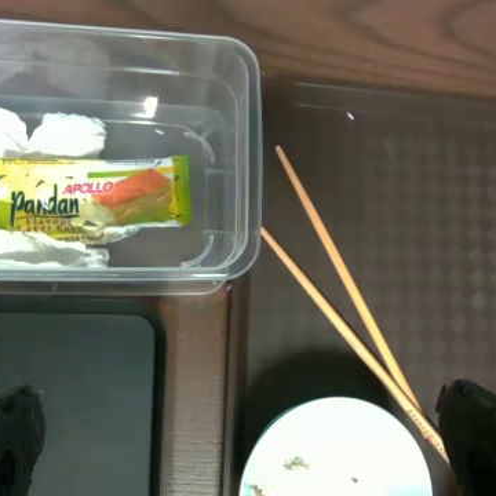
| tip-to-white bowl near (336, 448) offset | right: 68 millimetres; down: 184 millimetres; forward: 142 millimetres |
